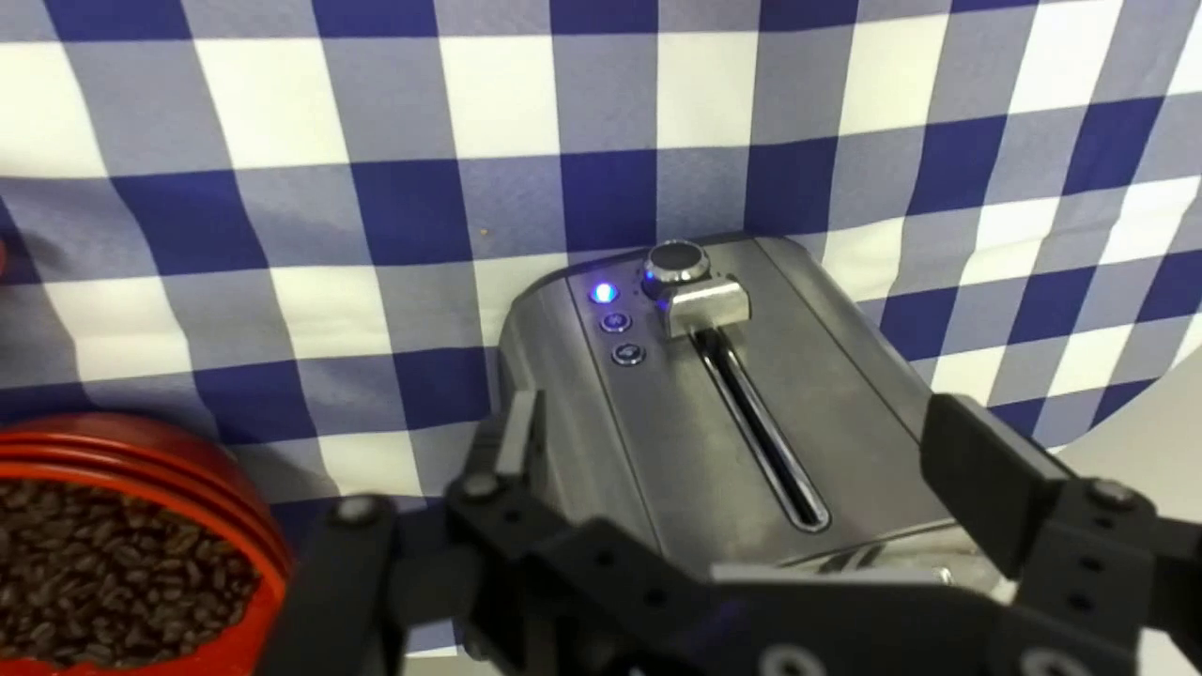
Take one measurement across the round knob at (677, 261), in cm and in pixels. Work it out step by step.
Real size ≈ 2.5 cm
Endpoints: (643, 276), (704, 251)
Size in pixels = √((704 - 643)² + (276 - 251)²) = 66 px
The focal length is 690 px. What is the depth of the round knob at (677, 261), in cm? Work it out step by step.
Distance = focal length × real size / size in pixels = 690 × 2.5 / 66 = 26.1 cm
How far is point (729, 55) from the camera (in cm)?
27.2
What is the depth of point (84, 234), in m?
0.261
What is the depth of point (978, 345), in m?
0.382
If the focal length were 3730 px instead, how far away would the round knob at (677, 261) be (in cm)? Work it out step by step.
Distance = focal length × real size / size in pixels = 3730 × 2.5 / 66 = 141.3 cm
